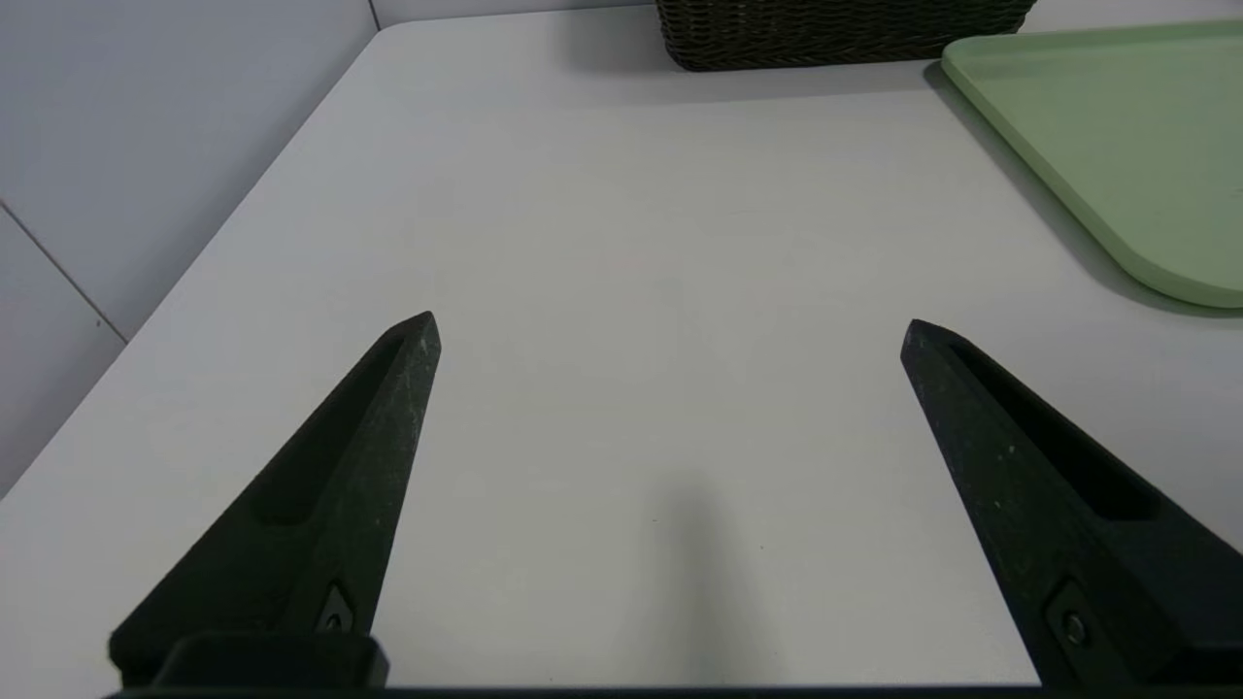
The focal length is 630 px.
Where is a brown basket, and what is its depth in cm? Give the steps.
Pixel: (835, 29)
Opposite edges: (662, 35), (983, 35)
Apparent size = 983 - 662 = 321 px
Physical size ≈ 21.5 cm
Distance = focal length * physical size / apparent size = 630 * 21.5 / 321 = 42.2 cm
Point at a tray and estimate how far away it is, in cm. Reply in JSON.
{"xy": [1117, 136], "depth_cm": 33.4}
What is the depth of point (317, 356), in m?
0.258
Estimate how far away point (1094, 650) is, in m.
0.073
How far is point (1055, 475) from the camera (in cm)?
8.2
